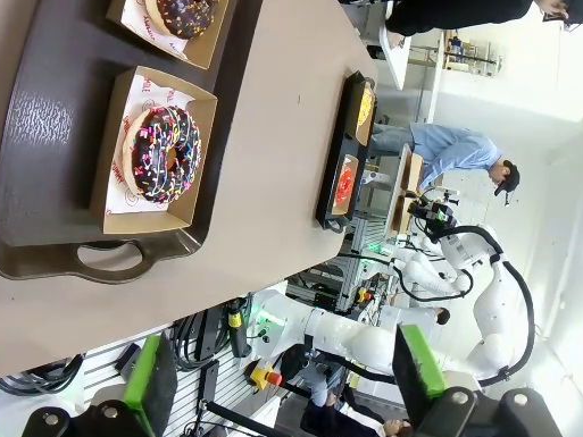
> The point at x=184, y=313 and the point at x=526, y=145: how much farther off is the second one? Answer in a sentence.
The front-to-back separation from the point at x=184, y=313 back to the point at x=526, y=145 is 348.9 cm.
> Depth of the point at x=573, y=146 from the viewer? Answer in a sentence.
In this image, the depth of the point at x=573, y=146 is roughly 368.7 cm.
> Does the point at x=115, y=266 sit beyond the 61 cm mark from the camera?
No.
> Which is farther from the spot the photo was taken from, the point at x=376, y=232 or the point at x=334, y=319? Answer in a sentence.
When the point at x=376, y=232 and the point at x=334, y=319 are compared by camera distance, the farther is the point at x=376, y=232.
